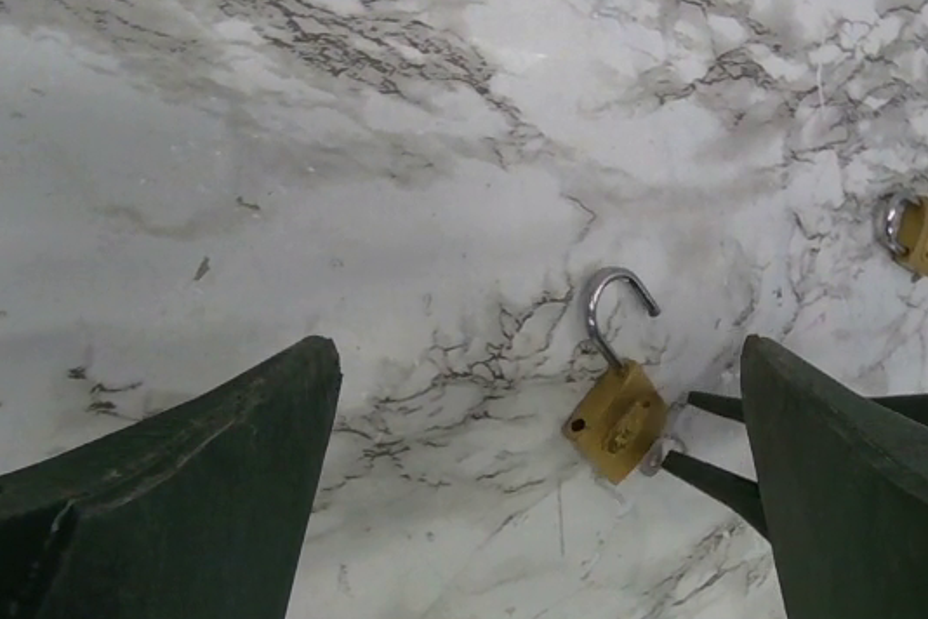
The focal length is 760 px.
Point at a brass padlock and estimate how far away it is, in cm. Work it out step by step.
Position in the image: (911, 221)
Endpoints: (911, 195), (920, 276)
Apparent span = √((920 − 911)² + (276 − 195)²) = 81 px
Physical span ≈ 4.4 cm
Distance = focal length × physical span ÷ apparent span = 760 × 4.4 ÷ 81 = 41.3 cm
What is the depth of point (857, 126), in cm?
36.0
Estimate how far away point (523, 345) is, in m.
0.255
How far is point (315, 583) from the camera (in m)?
0.221
